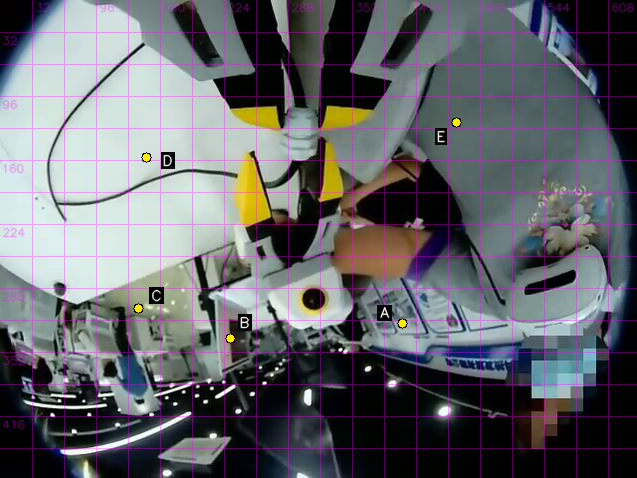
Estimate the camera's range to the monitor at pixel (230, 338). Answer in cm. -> 59.6 centimetres
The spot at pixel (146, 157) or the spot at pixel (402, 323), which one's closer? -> The spot at pixel (146, 157)
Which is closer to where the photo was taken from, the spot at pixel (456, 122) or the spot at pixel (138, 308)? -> The spot at pixel (456, 122)
